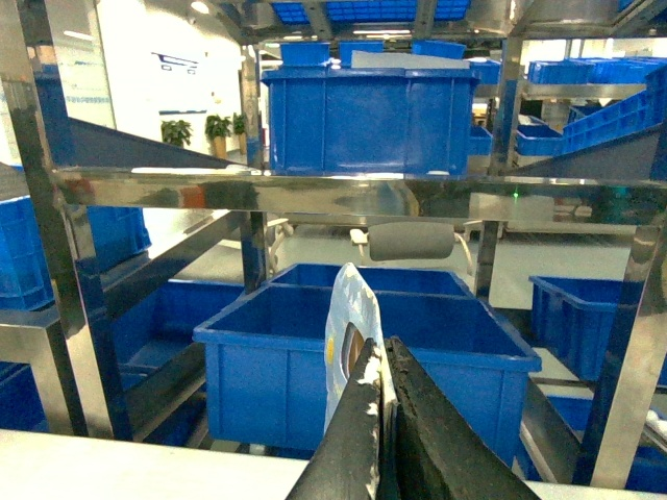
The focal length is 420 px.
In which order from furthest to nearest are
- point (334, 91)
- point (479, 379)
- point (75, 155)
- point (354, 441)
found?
point (334, 91) → point (479, 379) → point (75, 155) → point (354, 441)

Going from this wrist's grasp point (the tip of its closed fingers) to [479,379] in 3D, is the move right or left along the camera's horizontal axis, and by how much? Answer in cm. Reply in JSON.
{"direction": "right", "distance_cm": 16.8}

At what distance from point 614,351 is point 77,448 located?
652mm

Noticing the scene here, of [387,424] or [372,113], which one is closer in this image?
[387,424]

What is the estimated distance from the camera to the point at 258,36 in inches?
41.08

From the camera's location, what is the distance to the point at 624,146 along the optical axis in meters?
0.478

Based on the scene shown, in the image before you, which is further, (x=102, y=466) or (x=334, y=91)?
(x=334, y=91)

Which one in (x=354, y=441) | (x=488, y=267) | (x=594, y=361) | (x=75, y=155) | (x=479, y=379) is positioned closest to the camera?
(x=354, y=441)

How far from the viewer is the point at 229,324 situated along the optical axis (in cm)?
68.8

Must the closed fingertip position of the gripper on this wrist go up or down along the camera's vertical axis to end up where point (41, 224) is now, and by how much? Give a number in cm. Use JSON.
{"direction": "up", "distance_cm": 6.3}

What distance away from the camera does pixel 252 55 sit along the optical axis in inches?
41.49

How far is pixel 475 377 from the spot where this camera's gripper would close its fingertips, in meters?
0.501

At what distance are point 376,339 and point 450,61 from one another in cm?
65.4

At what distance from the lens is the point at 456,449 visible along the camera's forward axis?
0.066m

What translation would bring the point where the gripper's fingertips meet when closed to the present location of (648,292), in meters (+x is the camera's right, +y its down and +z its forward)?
(0.288, 0.009, 0.310)

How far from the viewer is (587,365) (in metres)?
0.910

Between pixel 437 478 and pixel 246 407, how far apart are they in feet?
1.926

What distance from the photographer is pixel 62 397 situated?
1.812 ft

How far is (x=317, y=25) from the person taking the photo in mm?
930

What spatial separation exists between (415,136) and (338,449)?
66.5 centimetres

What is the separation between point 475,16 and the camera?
3.095 ft

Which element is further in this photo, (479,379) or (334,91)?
(334,91)

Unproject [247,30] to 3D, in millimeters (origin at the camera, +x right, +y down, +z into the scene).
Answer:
(-240, -558, 1010)

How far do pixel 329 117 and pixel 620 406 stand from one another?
56.3 centimetres

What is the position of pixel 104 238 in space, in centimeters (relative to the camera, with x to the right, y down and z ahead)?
(-42.2, -3.9, 72.8)

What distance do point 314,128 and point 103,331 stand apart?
436mm

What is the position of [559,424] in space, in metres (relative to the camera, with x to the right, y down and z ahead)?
(0.307, 0.238, 0.604)
